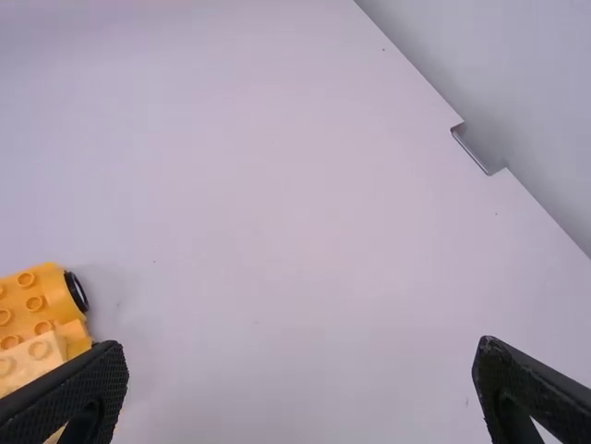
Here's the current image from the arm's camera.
Query: How far into the scene is the spot at (x=40, y=381), counting from the camera?
Result: 7.0 centimetres
Query: What's the distance from my viewpoint to the spot at (x=162, y=247)?
Result: 25.9 centimetres
Query: I need to know which is nearer the camera, the spot at (x=379, y=34) or the spot at (x=170, y=115).
Result: The spot at (x=170, y=115)
Query: I need the actual distance from the spot at (x=379, y=34) to the spot at (x=143, y=215), not the on-screen one.
Result: 35.2 centimetres
Query: From this vantage point, how far off is the spot at (x=174, y=118)?
Result: 31.1 centimetres
Query: Estimate how far from the lens the spot at (x=143, y=215) is.
Result: 26.7 centimetres
